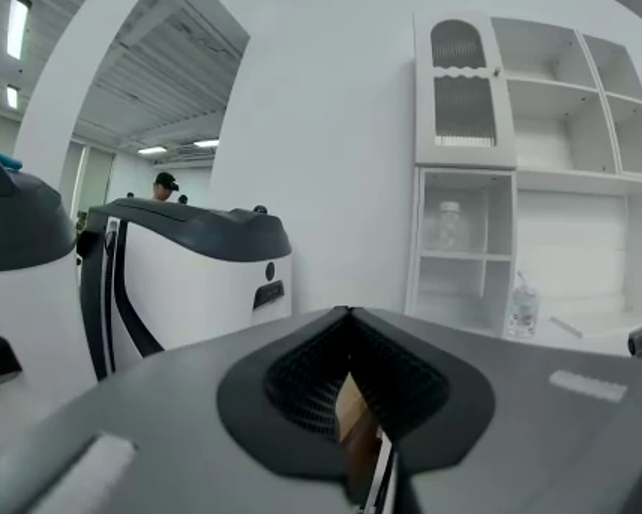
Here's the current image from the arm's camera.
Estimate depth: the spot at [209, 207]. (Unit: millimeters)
1188 millimeters
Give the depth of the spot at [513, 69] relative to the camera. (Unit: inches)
20.9 inches
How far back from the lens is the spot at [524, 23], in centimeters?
32.8 centimeters
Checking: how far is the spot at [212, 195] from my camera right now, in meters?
1.176 meters
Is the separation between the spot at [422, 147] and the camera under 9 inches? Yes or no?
no
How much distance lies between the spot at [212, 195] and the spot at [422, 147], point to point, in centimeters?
109.9 centimeters
